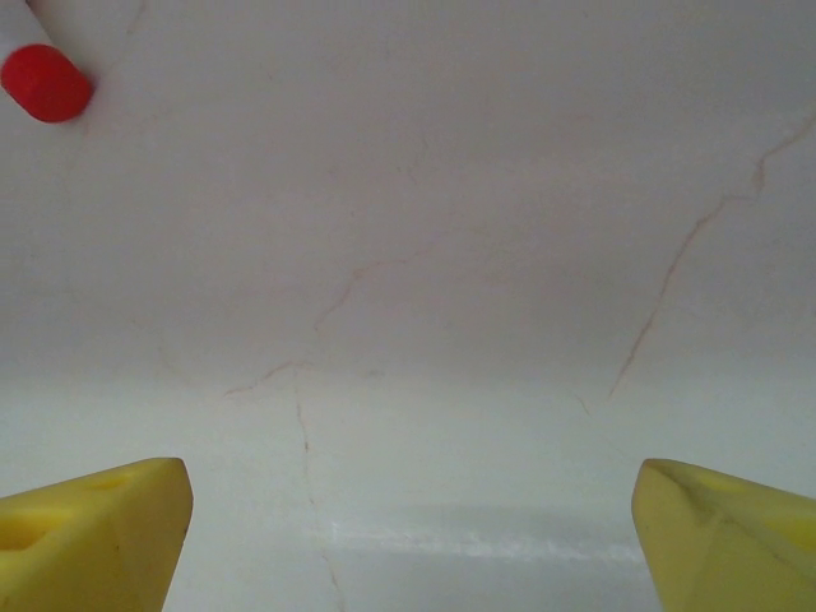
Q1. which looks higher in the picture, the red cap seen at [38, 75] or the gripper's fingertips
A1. The red cap seen at [38, 75].

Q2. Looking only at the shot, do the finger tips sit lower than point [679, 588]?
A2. No.

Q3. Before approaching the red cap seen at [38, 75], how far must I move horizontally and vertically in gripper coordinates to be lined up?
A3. Left 16.4 cm / up 6.5 cm.

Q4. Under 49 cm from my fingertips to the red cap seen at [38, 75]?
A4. Yes.

